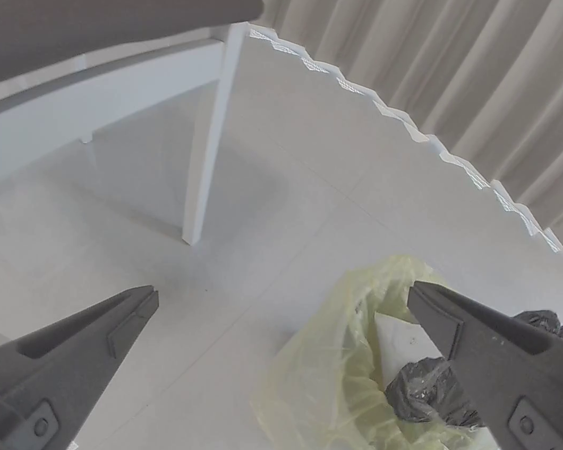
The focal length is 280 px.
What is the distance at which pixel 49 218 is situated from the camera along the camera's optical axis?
0.444 metres

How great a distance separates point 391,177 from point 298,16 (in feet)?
3.276

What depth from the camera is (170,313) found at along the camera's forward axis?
45.3cm

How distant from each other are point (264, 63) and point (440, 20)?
31.71 inches

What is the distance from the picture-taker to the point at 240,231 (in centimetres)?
58.8

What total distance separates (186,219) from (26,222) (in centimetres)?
33.1

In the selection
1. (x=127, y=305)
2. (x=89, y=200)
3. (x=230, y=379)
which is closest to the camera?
(x=127, y=305)

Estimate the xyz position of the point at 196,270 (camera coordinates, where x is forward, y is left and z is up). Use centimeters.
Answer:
(51.0, 15.6, -8.9)

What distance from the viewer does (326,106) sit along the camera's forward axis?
1.024 metres

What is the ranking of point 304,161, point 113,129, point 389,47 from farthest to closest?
point 389,47, point 304,161, point 113,129

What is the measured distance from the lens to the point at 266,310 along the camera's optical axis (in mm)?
514

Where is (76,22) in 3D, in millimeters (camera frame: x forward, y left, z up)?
(84, 98, 88)

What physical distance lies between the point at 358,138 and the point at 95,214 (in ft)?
2.836

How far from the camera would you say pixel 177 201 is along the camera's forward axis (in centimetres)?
57.3

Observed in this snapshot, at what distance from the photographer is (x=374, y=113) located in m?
1.131

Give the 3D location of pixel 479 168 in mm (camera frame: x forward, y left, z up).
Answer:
(1105, -928, 217)

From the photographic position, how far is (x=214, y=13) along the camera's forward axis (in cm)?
15.0

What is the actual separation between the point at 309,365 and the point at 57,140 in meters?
0.266

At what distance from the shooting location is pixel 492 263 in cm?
79.4

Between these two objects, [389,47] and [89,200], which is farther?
[389,47]

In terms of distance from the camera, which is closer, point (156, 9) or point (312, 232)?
point (156, 9)

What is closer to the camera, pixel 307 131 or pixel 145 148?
pixel 145 148

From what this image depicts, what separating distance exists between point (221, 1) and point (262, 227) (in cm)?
48.4
